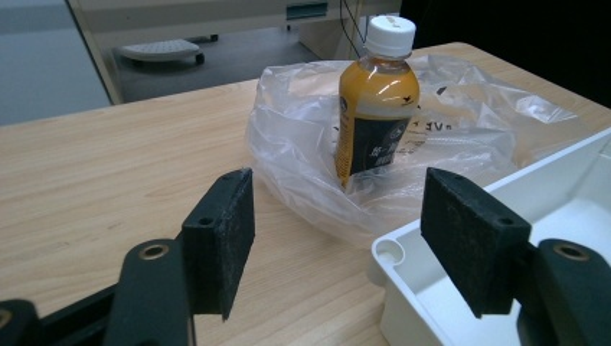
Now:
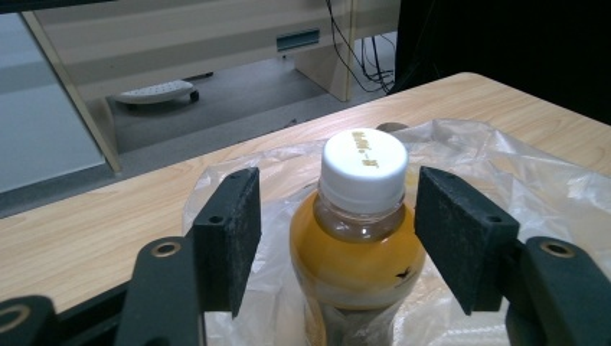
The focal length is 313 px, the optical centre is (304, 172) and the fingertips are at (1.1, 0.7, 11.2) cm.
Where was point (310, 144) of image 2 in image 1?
[338, 61]
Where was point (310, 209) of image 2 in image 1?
[355, 65]
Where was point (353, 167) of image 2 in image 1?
[387, 27]
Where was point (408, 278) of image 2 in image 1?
[410, 102]
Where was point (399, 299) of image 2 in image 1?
[405, 118]
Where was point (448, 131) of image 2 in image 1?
[439, 64]
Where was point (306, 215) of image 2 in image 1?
[352, 69]
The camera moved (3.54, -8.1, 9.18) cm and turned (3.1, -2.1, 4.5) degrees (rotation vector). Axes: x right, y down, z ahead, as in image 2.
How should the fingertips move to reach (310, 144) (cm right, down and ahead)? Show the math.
Match in image 1: (338, 61)
Lens distortion: small
Corrected for the turn = (338, 61) rotated by (-3.1, 2.1, -4.5) degrees = (341, 77)
Disparity in y = 77 − 144 = -67 px
Pixels from centre = 77 − 172 = -95 px
Depth = (focal length × move down − pixels from centre × move ahead) / disparity = (313 × (-8.1) − (-95) × 9.18) / (-67) = (-2535.3 − (-872.1)) / (-67) = -1663.2 / (-67) = 24.8 cm
Right of the camera = (x − centre x) × depth / focal length = (310 − 304) × 24.8 / 313 = 0.5 cm
Down from the camera = (y − centre y) × depth / focal length = (144 − 172) × 24.8 / 313 = -2.2 cm
From the fingertips = (right, down, depth) − fingertips = (0.5, -2.2, 24.8) − (1.1, 0.7, 11.2) = (-0.6, -2.9, 13.6) cm
Is that point where the fingertips would close? no
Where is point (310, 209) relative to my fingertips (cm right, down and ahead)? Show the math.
Match in image 1: (355, 65)
Lens distortion: small
Corrected for the turn = (355, 65) rotated by (-3.1, 2.1, -4.5) degrees = (358, 79)
Disparity in y = 79 − 209 = -130 px
Pixels from centre = 79 − 172 = -93 px
Depth = (focal length × move down − pixels from centre × move ahead) / disparity = (313 × (-8.1) − (-93) × 9.18) / (-130) = (-2535.3 − (-853.74)) / (-130) = -1681.56 / (-130) = 12.9 cm
Right of the camera = (x − centre x) × depth / focal length = (310 − 304) × 12.9 / 313 = 0.2 cm
Down from the camera = (y − centre y) × depth / focal length = (209 − 172) × 12.9 / 313 = 1.5 cm
From the fingertips = (right, down, depth) − fingertips = (0.2, 1.5, 12.9) − (1.1, 0.7, 11.2) = (-0.9, 0.8, 1.7) cm
Is that point where the fingertips would close? maybe
